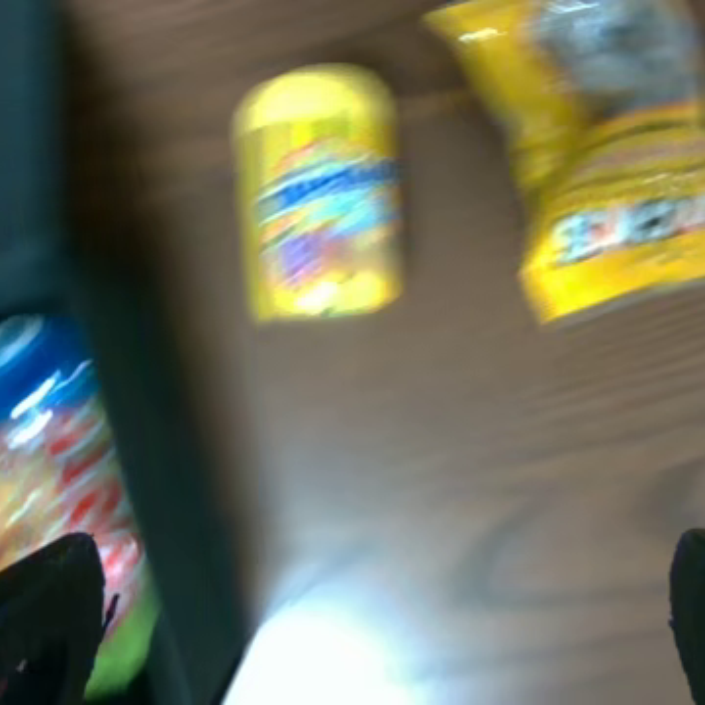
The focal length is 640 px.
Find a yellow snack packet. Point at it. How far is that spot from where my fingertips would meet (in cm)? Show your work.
Where the fingertips would meet: at (376, 582), depth ≈ 9.5 cm
Yellow snack packet: at (316, 147), depth ≈ 23.9 cm
Ahead = object depth - fingertip depth = 23.9 - 9.5 = 14.4 cm
Right of the fingertips ≈ -2.3 cm
Down from the fingertips ≈ -11.1 cm
Distance = sqrt(ahead^2 + right^2 + down^2) = sqrt(14.4^2 + (-2.3)^2 + (-11.1)^2) = 18.3 cm
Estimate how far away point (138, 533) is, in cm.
22.1
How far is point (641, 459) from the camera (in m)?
0.29
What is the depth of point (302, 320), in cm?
29.6
